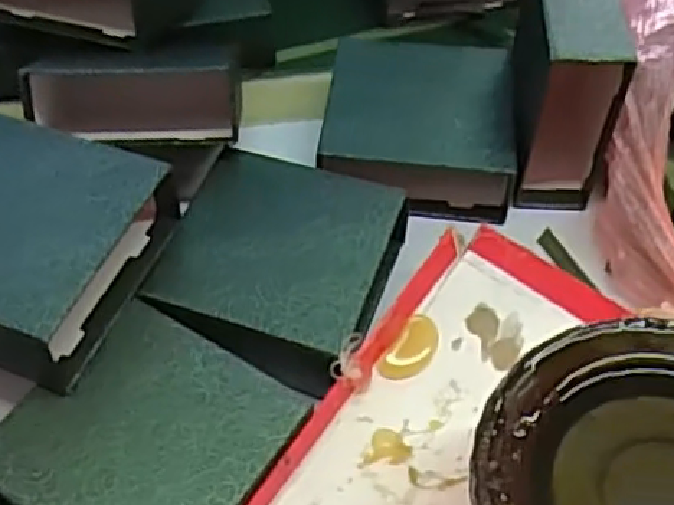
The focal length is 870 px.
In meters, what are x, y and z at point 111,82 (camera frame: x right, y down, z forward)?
(-0.117, -0.088, 0.447)

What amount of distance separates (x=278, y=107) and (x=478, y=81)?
0.112m

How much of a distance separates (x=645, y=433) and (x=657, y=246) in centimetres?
12.4

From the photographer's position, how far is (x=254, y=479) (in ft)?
1.002

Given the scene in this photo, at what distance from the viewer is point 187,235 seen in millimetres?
373

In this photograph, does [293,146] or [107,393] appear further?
[293,146]

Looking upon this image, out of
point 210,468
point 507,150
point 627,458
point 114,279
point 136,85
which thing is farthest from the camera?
point 136,85

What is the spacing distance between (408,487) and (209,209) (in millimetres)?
147

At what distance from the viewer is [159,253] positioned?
0.365 metres

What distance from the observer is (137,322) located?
13.50 inches

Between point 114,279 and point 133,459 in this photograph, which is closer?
point 133,459

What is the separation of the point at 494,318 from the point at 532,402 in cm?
9.9

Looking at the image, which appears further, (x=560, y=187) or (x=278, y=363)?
(x=560, y=187)

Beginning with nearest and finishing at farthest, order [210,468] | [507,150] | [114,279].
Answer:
1. [210,468]
2. [114,279]
3. [507,150]

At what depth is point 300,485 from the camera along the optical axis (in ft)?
1.072

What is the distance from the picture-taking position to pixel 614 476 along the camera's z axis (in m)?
0.267

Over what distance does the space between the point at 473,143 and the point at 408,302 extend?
0.096m

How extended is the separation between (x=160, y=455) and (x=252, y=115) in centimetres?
21.7

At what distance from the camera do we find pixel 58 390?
32.3 centimetres

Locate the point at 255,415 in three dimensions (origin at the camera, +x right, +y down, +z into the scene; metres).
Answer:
(-0.030, 0.060, 0.318)

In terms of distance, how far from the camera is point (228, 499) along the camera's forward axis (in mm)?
299

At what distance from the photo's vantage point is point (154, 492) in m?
0.300

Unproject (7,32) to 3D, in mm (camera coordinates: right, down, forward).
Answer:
(-172, -115, 450)
